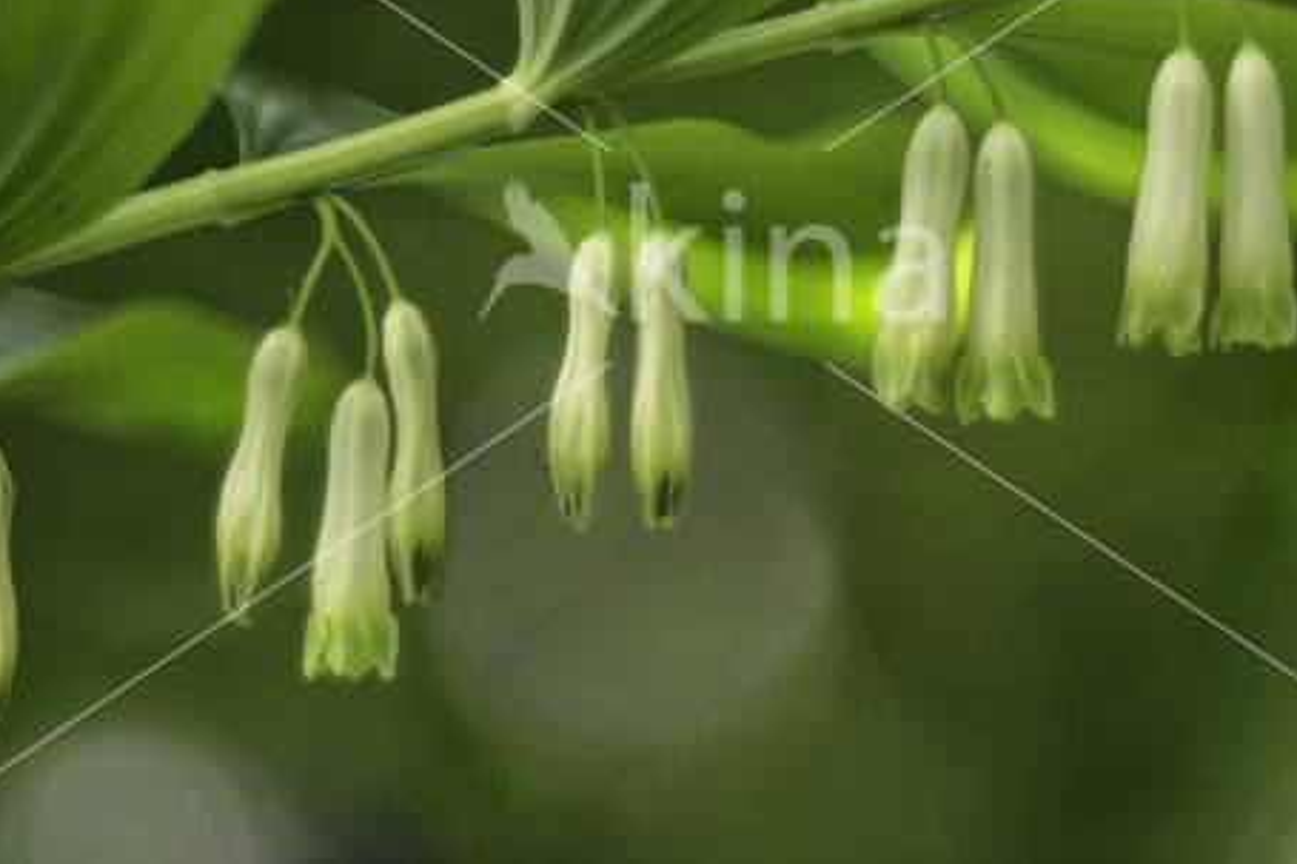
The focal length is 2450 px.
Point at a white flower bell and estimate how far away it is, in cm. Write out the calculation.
Pixel: (1004, 289)
Edges: (1004, 124), (1004, 420)
Size in the image = 420 - 124 = 296 px
Real size ~ 1.9 cm
Depth = focal length * real size / size in the image = 2450 * 1.9 / 296 = 15.7 cm
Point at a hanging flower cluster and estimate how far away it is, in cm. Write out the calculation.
Pixel: (357, 474)
Edges: (334, 674), (357, 212)
Size in the image = sqrt((357 - 334)**2 + (674 - 212)**2) = 463 px
Real size ~ 3.0 cm
Depth = focal length * real size / size in the image = 2450 * 3.0 / 463 = 15.9 cm
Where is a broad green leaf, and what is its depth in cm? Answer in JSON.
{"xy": [1121, 61], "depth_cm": 18.7}
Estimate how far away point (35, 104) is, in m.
0.148
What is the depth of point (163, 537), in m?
0.252
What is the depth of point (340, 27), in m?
0.260
